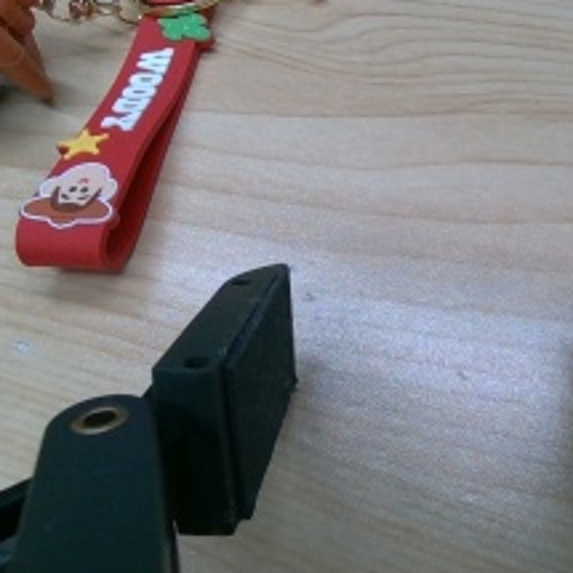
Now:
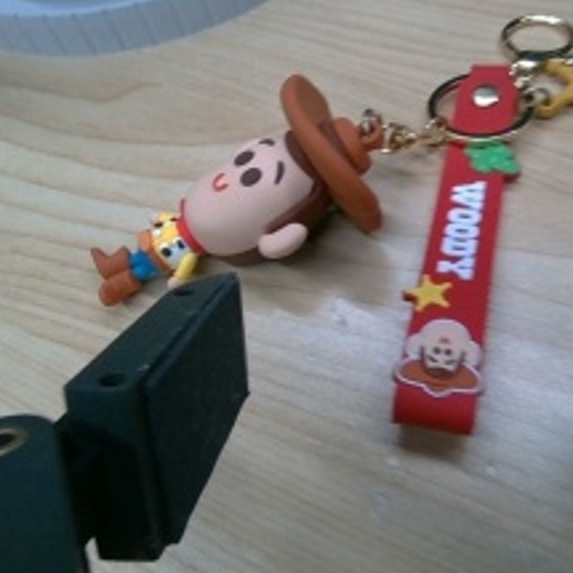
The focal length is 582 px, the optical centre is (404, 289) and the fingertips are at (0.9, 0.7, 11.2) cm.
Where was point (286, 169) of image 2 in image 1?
out of view
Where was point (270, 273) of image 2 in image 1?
out of view
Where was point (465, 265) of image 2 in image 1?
[129, 119]
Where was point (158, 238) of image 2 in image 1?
out of view
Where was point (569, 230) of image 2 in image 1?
[259, 90]
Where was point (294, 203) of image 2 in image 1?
out of view
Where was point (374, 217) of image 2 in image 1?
[31, 74]
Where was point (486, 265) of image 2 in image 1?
[154, 119]
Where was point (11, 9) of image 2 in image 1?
out of view
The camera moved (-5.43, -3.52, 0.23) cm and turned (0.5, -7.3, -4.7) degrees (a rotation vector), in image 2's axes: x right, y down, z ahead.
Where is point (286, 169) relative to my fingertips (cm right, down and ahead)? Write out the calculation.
Same point in image 1: out of view, so can't triangulate
Depth by eye ~ 12.8 cm
Right of the camera = (x - centre x) * depth / focal length = (286 - 404) * 12.8 / 582 = -2.6 cm
Down from the camera = (y - centre y) * depth / focal length = (169 - 289) * 12.8 / 582 = -2.6 cm
From the fingertips = (right, down, depth) - fingertips = (-2.6, -2.6, 12.8) - (0.9, 0.7, 11.2) = (-3.5, -3.3, 1.6) cm
Between the fingers? no
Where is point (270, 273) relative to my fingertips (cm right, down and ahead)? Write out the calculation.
Same point in image 1: out of view, so can't triangulate
Depth by eye ~ 14.4 cm
Right of the camera = (x - centre x) * depth / focal length = (270 - 404) * 14.4 / 582 = -3.3 cm
Down from the camera = (y - centre y) * depth / focal length = (273 - 289) * 14.4 / 582 = -0.4 cm
From the fingertips = (right, down, depth) - fingertips = (-3.3, -0.4, 14.4) - (0.9, 0.7, 11.2) = (-4.2, -1.1, 3.2) cm
Between the fingers? no
